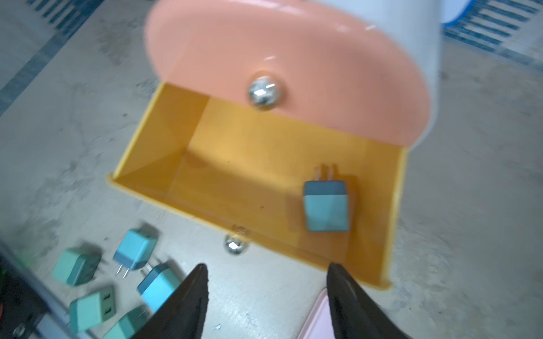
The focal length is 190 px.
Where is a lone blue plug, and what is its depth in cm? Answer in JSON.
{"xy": [326, 208], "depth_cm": 18.5}
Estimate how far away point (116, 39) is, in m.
0.430
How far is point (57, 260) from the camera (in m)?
0.321
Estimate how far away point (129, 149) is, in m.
0.165
